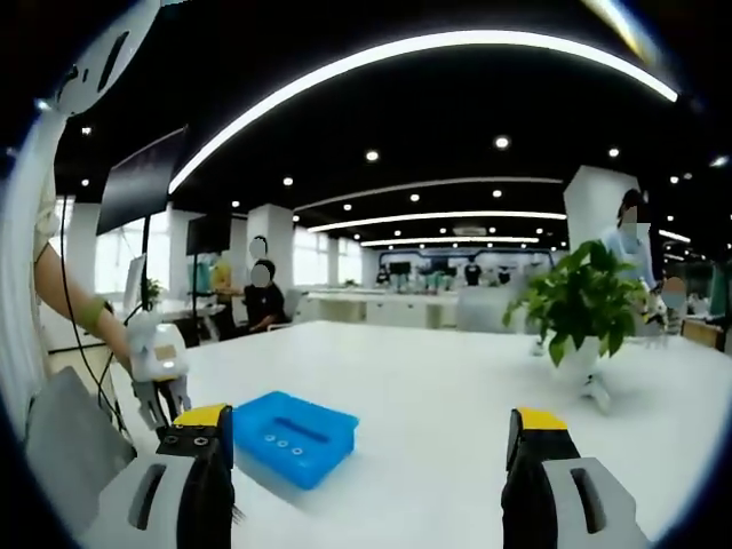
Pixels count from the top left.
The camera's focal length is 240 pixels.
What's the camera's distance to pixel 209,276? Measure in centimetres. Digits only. 159.1
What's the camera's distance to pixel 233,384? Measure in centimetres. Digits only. 47.6
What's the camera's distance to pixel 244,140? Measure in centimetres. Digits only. 232.4
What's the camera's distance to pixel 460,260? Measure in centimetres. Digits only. 483.4
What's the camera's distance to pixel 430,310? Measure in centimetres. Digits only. 297.1
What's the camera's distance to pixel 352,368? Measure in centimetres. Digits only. 64.1
